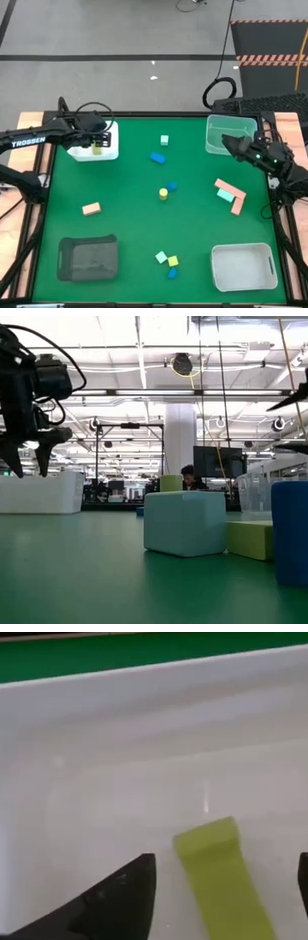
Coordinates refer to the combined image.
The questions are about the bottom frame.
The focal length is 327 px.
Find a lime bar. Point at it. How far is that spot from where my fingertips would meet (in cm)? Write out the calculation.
Where the fingertips would meet: at (226, 872), depth ~ 11.0 cm
Lime bar: at (222, 896), depth ~ 16.2 cm
Forward = object depth - fingertip depth = 16.2 - 11.0 = 5.2 cm
Right of the fingertips ~ 0.3 cm
Down from the fingertips ~ 2.1 cm
Total distance = sqrt(forward**2 + right**2 + down**2) = sqrt(5.2**2 + 0.3**2 + 2.1**2) = 5.6 cm
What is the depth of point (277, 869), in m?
0.180
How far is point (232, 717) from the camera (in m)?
0.150
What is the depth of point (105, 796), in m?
0.183
